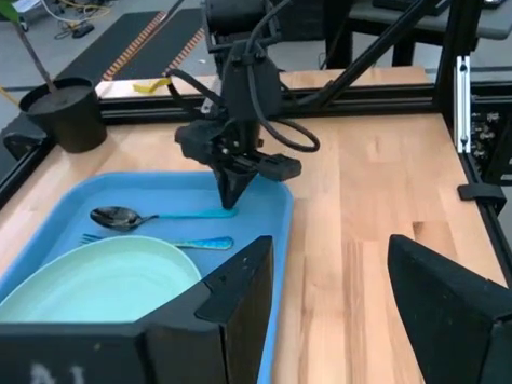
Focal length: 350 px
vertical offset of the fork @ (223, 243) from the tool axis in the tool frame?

The TCP, moving up or down in the gripper frame to center on the fork @ (223, 243), needs to go 0.163 m down.

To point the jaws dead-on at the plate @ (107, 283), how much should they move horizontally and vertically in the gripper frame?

In the gripper frame, pointing the fingers straight at the plate @ (107, 283) calls for a shift of 0.244 m to the left and 0.194 m down.

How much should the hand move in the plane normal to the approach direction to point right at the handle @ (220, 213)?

Move the gripper 0.119 m to the left and 0.140 m down.

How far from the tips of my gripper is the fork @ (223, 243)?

The gap is 0.370 m.

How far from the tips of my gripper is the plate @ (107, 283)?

The gap is 0.411 m.

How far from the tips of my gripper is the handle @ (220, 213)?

The gap is 0.408 m.

